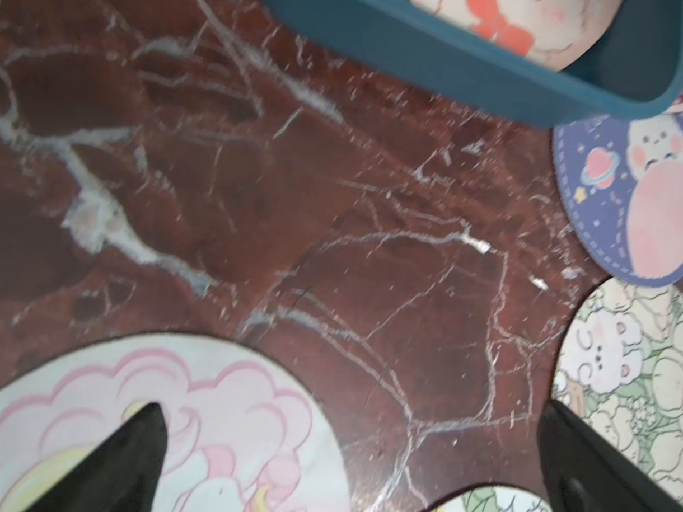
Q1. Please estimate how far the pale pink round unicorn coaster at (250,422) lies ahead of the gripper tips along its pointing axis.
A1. 5 centimetres

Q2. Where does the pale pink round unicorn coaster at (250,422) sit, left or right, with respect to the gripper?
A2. left

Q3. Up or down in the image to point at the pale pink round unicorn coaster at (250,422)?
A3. down

